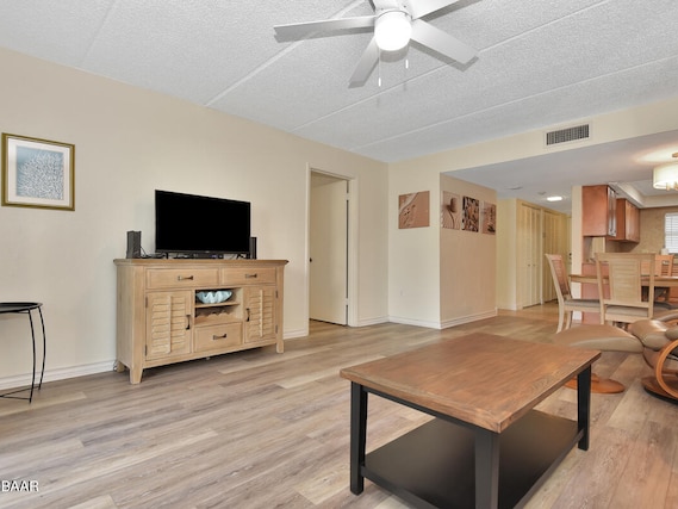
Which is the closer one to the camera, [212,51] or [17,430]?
[17,430]

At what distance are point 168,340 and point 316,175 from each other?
3.30 meters

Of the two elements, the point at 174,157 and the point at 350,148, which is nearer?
the point at 174,157

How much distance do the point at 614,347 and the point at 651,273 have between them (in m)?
1.59

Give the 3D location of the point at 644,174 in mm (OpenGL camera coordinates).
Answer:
(4077, 1070, -5111)

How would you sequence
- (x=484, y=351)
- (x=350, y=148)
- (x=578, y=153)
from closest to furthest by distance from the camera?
(x=484, y=351) < (x=578, y=153) < (x=350, y=148)

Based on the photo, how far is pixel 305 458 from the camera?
1762 millimetres

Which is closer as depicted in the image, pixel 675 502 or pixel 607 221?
pixel 675 502

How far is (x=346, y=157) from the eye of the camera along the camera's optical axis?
5068mm

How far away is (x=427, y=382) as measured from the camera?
1.41m

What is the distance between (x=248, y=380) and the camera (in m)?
2.84

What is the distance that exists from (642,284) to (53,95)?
5686 millimetres

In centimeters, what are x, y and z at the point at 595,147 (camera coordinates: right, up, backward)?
(265, 111, -393)

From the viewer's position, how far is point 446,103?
140 inches

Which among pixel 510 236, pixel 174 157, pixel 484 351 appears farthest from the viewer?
pixel 510 236

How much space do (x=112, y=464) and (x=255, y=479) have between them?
0.69 metres

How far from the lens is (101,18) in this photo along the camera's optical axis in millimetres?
2267

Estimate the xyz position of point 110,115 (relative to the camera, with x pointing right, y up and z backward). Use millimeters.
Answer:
(-1945, 1182, -3023)

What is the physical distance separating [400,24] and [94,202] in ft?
8.74

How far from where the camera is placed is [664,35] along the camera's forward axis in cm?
249

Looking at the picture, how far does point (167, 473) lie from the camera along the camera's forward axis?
1.59m

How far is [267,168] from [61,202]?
2.02 meters

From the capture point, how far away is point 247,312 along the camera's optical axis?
3397mm
